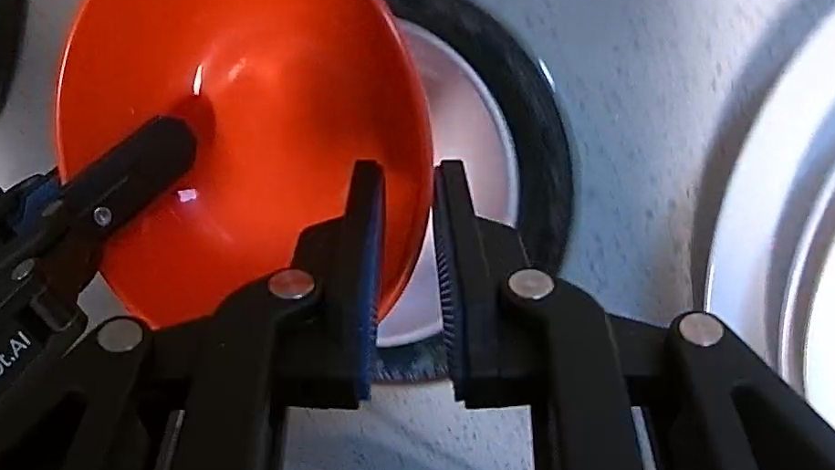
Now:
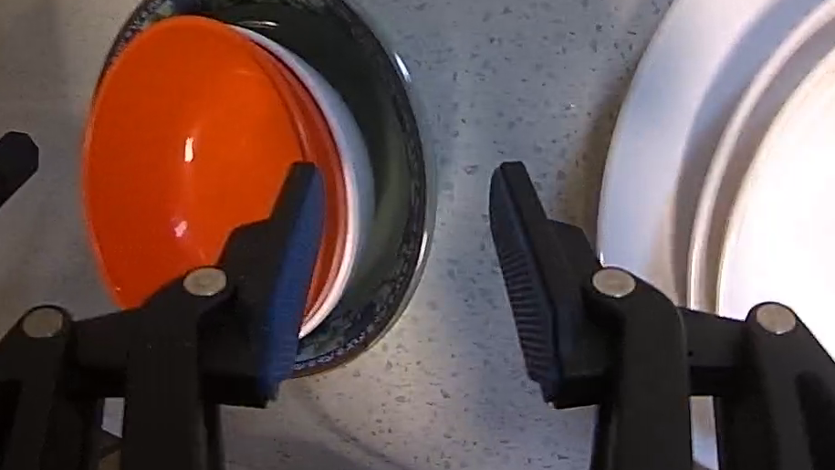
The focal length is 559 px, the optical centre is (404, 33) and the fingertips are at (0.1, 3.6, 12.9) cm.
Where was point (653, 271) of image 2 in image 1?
[748, 311]
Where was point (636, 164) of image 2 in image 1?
[743, 206]
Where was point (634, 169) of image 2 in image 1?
[742, 210]
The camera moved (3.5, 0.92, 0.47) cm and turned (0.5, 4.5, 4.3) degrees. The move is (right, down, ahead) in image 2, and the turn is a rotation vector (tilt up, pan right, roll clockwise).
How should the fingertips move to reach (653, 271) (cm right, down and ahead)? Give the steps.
In image 1: (748, 311)
Lens distortion: too large to triangulate
Depth by eye ~ 15.8 cm
Right of the camera ~ 8.2 cm
Down from the camera ~ 7.8 cm
Offset = (right, down, depth) - fingertips = (8.2, 7.8, 15.8) - (0.1, 3.6, 12.9) = (8.1, 4.2, 2.9) cm
If I closed now, would that point be between the fingertips? no
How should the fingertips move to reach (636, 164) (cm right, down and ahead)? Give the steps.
In image 1: (743, 206)
Lens distortion: too large to triangulate
Depth by eye ~ 16.0 cm
Right of the camera ~ 7.2 cm
Down from the camera ~ 4.1 cm
Offset = (right, down, depth) - fingertips = (7.2, 4.1, 16.0) - (0.1, 3.6, 12.9) = (7.1, 0.5, 3.1) cm
If I closed now, would that point be between the fingertips? no
